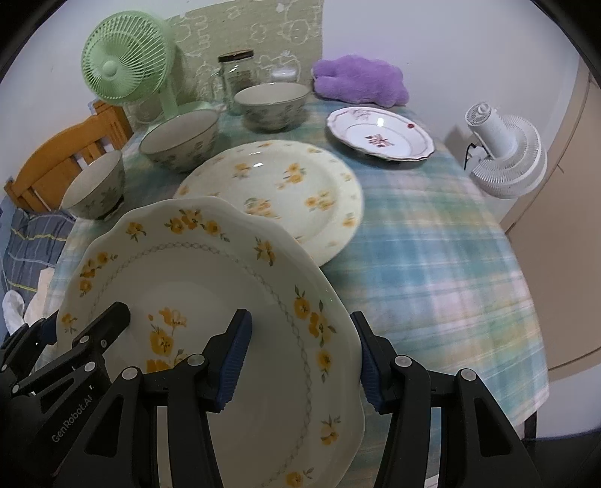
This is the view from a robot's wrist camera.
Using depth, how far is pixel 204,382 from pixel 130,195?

35.4 cm

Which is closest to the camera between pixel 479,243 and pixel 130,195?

Pixel 479,243

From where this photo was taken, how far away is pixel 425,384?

6.0 cm

